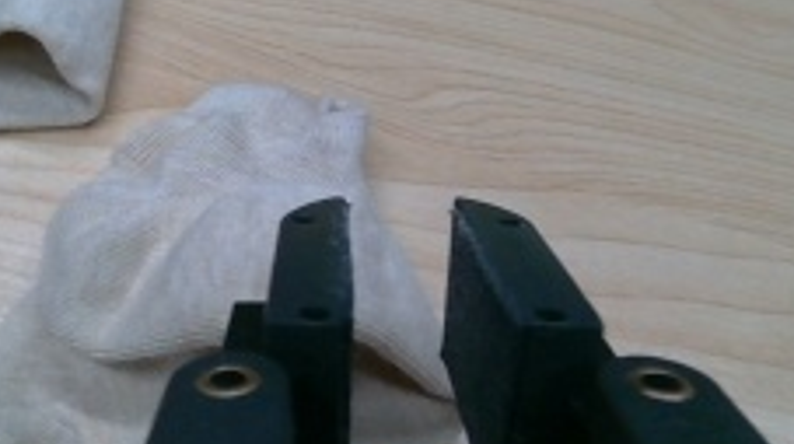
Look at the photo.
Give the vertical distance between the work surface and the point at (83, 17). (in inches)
0.7 in
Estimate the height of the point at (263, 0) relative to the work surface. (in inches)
0.0 in
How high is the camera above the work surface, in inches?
5.4 in
